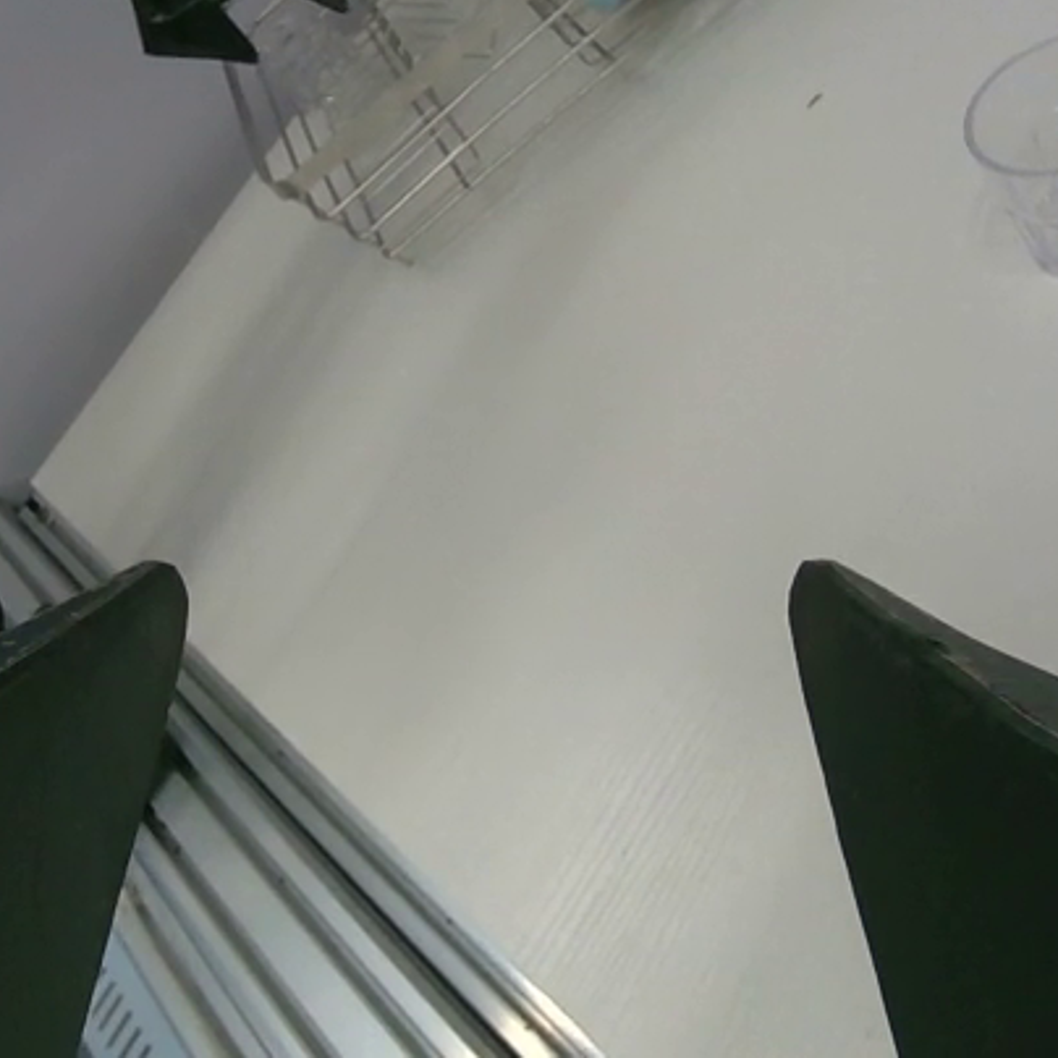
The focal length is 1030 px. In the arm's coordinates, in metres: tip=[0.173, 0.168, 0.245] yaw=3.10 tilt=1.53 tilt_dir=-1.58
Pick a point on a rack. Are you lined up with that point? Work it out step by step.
Rack: at (381, 108)
Where the gripper would land, going straight down: (922, 905)
Gap right in the picture ≈ -0.158 m
Gap up in the picture ≈ 0.388 m
Picture right, in the arm's axes = (cos(yaw), sin(yaw)) = (cos(3.10), sin(3.10)) = (-0.999, 0.042)
Picture up, in the arm's axes = (-sin(yaw), cos(yaw)) = (-0.042, -0.999)
Move = gap right × picture right + gap up × picture up = -0.158 × (-0.999, 0.042) + 0.388 × (-0.042, -0.999) = (0.142, -0.394) m
Target = tip + move = (0.173, 0.168) + (0.142, -0.394) = (0.315, -0.226) m
Length of the move = √(0.142² + (-0.394)²) = 0.419 m
Lined up (within 0.02 m)? 0.419 ≥ 0.02, so no
